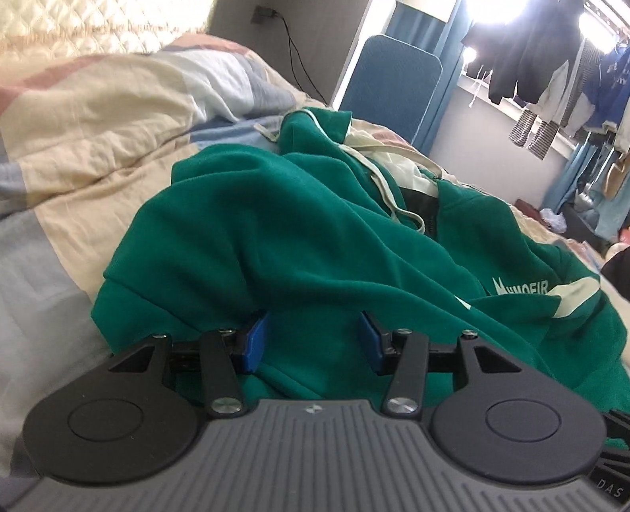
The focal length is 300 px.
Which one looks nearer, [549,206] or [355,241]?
[355,241]

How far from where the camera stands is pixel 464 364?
7.5 cm

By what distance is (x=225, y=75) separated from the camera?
1.348 ft

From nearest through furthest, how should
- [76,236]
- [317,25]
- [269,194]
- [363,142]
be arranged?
[269,194] → [76,236] → [363,142] → [317,25]

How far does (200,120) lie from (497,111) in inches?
92.97

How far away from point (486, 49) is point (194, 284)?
1.94m

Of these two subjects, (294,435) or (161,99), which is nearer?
(294,435)

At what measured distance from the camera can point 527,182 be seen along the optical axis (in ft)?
6.63

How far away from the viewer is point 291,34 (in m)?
1.21

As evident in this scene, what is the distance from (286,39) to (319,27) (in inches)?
7.46

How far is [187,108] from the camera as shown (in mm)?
349

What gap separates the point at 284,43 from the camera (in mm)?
1247

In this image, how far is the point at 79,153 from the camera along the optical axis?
0.23m

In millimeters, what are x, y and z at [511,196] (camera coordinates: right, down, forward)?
(1722, -511, 2132)

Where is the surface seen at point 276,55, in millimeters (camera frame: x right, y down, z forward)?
(-207, -1060, 1295)

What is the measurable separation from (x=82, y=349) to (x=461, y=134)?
100.06 inches

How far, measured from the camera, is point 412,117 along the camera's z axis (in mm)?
1285
